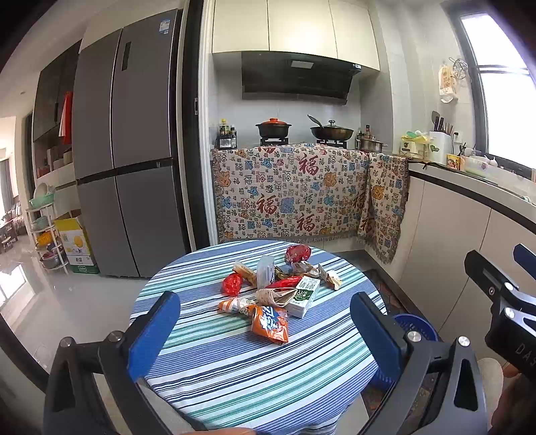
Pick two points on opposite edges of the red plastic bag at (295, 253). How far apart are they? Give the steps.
Real size ~ 9.0 cm
Edges: (285, 255), (311, 251)
Size in the image = sqrt((311 - 285)**2 + (255 - 251)**2) = 26 px
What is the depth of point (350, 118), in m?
1.608
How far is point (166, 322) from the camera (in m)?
0.092
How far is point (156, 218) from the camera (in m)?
1.166
